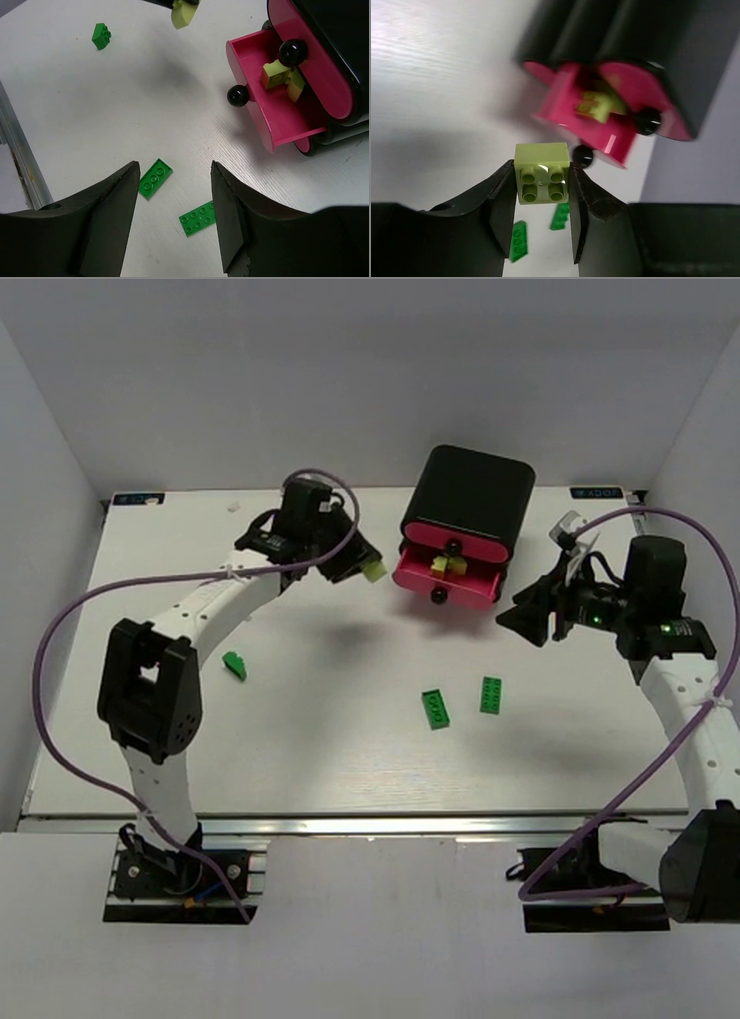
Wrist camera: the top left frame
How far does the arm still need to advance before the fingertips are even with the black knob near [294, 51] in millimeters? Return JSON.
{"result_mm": 150}

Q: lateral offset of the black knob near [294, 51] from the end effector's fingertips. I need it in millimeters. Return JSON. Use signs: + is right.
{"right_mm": 125}

